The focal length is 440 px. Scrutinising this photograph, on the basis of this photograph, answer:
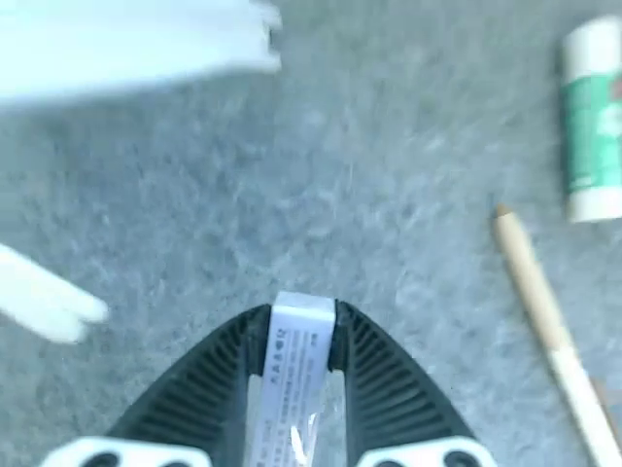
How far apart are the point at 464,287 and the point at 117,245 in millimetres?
166

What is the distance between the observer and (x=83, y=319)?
211 mm

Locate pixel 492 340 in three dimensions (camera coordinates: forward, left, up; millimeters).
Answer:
(202, -78, -49)

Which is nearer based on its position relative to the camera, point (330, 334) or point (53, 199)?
point (330, 334)

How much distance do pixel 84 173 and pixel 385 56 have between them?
0.511ft

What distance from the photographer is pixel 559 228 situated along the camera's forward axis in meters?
0.204

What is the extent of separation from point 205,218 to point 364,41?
0.372 feet

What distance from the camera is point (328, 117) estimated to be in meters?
0.209

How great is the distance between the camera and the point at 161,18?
0.695 feet

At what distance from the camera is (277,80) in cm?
21.1

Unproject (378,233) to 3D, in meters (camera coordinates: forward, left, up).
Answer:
(0.206, -0.026, 0.000)

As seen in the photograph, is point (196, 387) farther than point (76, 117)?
No

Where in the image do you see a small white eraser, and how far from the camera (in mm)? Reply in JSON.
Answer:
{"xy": [293, 365], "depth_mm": 116}

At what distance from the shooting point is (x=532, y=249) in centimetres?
20.4

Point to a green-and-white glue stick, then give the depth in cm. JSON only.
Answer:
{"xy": [591, 137], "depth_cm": 19.6}

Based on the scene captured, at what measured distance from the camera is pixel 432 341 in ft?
0.666

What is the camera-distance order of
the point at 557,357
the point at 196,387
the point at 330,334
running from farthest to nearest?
the point at 557,357, the point at 330,334, the point at 196,387

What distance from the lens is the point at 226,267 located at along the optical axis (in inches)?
8.17

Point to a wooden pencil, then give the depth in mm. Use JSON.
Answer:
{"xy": [544, 317], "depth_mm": 196}
